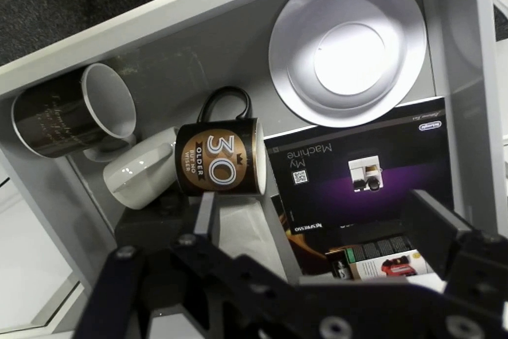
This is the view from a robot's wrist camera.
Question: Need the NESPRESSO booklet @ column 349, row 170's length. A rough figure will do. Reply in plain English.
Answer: Physically, the NESPRESSO booklet @ column 349, row 170 is about 8 inches in length.

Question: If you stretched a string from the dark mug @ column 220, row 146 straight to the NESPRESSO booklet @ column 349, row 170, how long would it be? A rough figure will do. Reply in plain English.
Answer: As the crow flies, the dark mug @ column 220, row 146 to the NESPRESSO booklet @ column 349, row 170 is 7 inches.

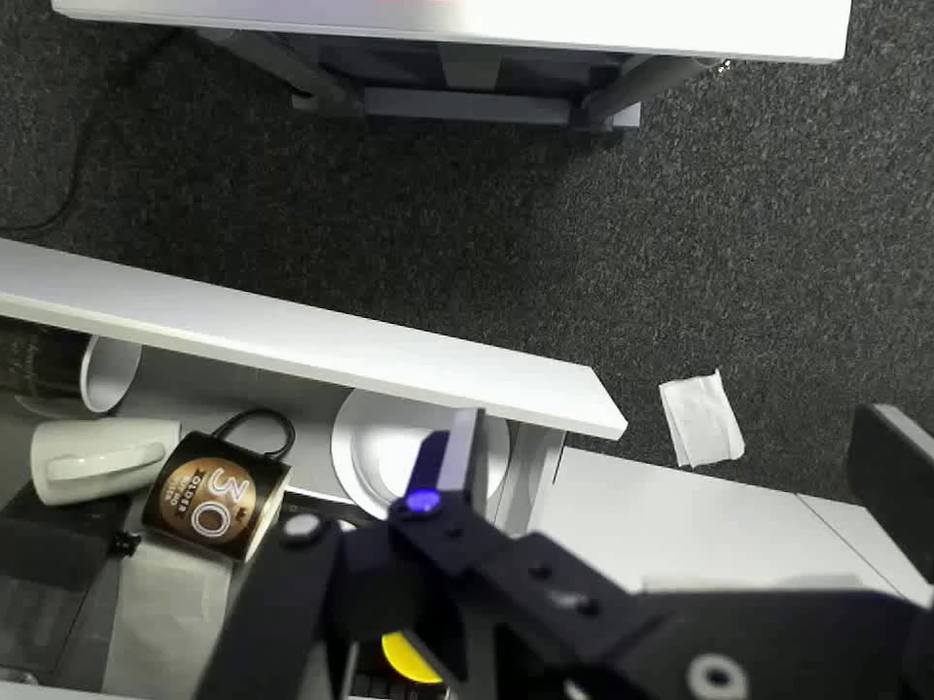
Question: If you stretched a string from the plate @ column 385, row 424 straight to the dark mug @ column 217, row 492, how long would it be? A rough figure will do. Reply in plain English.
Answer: As the crow flies, the plate @ column 385, row 424 to the dark mug @ column 217, row 492 is 6 inches.

